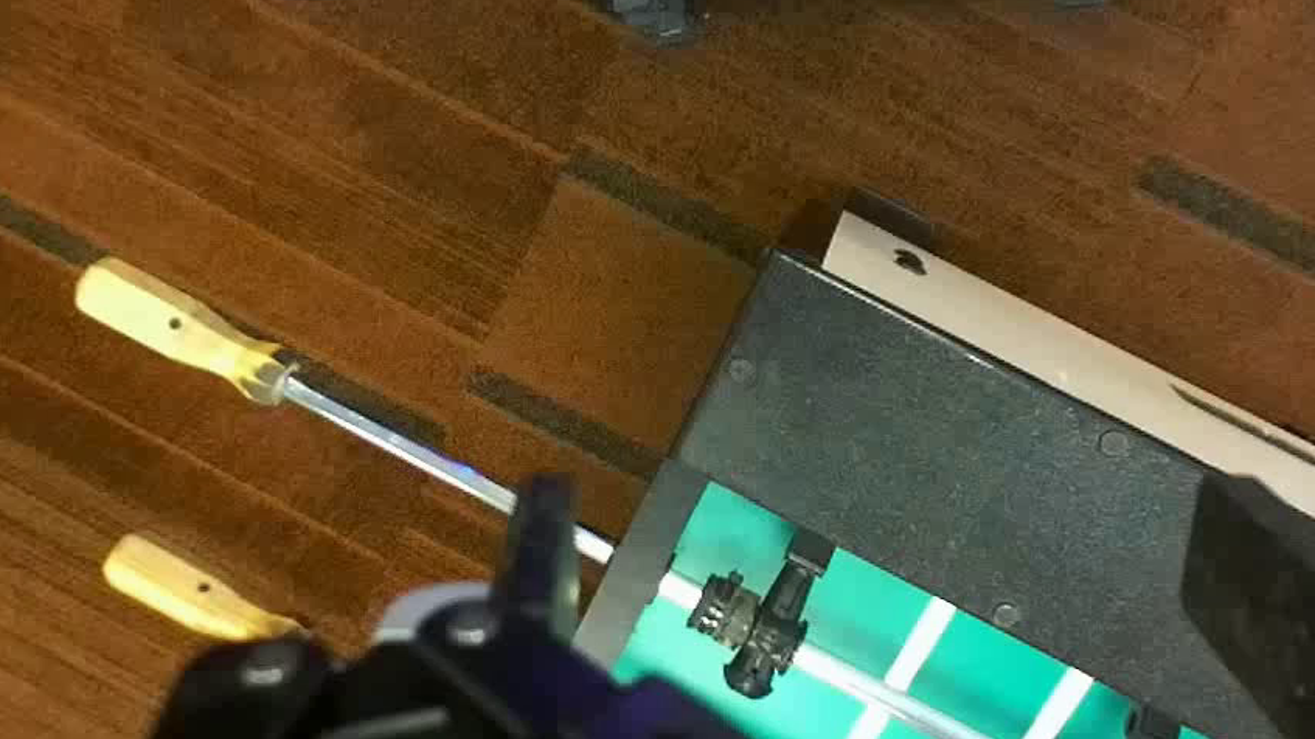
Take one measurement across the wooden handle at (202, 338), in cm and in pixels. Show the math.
True size ≈ 13.2 cm
Endpoints: (81, 276), (284, 381)
Size in the image = √((284 - 81)² + (381 - 276)²) = 229 px
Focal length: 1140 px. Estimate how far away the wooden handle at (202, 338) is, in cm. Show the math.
Depth = focal length · true size / size in the image = 1140 · 13.2 / 229 = 65.7 cm
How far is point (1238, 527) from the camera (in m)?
0.146
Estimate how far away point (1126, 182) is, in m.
1.382
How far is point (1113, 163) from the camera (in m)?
1.380
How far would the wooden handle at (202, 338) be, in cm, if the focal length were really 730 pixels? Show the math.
Depth = focal length · true size / size in the image = 730 · 13.2 / 229 = 42.1 cm
